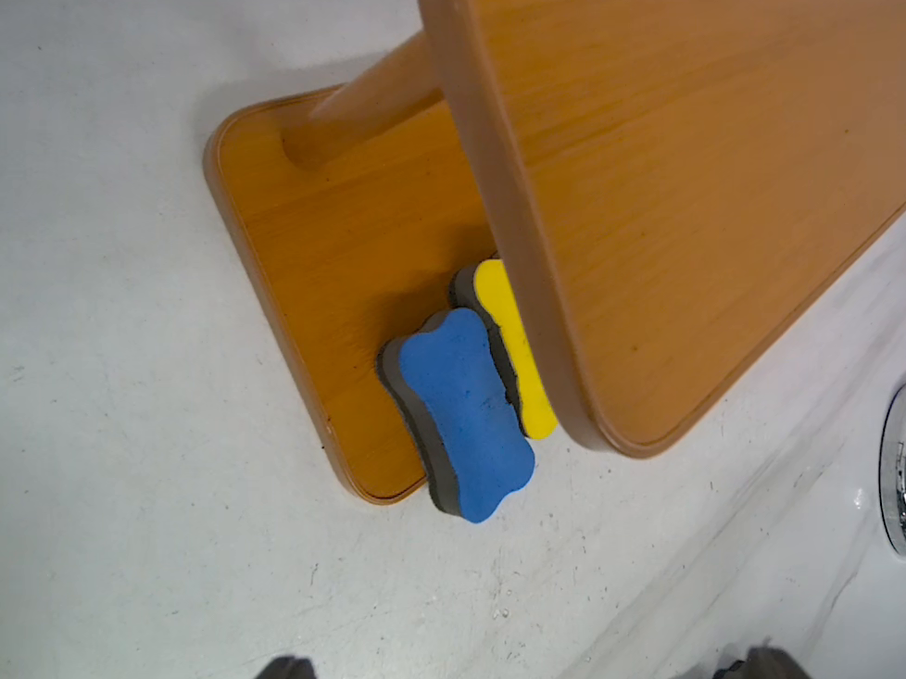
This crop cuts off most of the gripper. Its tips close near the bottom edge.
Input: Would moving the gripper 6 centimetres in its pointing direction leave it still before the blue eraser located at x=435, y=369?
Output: yes
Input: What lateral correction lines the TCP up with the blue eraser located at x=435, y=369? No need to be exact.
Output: Maybe 1 inch to the left.
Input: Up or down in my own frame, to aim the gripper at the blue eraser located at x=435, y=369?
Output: Move the gripper down.
